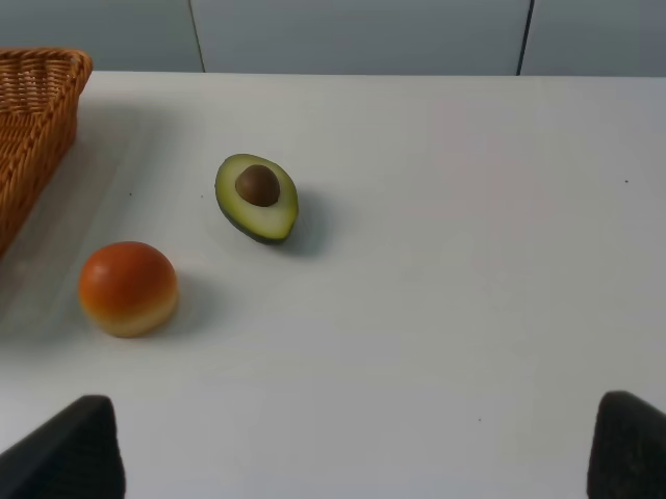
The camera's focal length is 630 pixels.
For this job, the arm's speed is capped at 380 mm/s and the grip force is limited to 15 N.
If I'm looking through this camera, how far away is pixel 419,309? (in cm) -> Around 42.8 cm
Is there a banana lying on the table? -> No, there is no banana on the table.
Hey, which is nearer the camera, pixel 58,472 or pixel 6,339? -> Pixel 58,472
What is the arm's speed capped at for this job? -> The arm's speed is capped at 380 mm/s.
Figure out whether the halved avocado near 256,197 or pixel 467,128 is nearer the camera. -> The halved avocado near 256,197
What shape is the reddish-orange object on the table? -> Round, like a ball
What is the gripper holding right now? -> Nothing
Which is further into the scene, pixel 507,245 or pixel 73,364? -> Pixel 507,245
